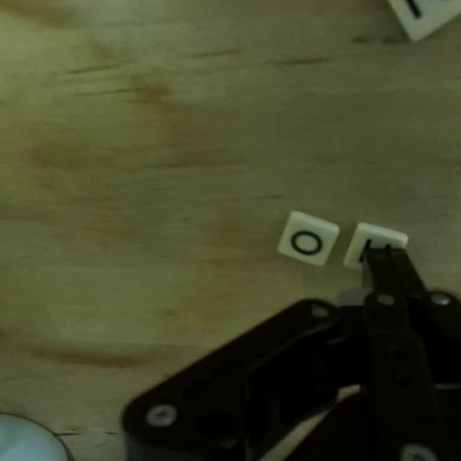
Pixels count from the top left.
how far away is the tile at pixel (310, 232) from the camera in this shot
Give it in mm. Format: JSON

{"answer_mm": 170}

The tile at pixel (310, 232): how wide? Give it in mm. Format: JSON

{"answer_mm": 19}

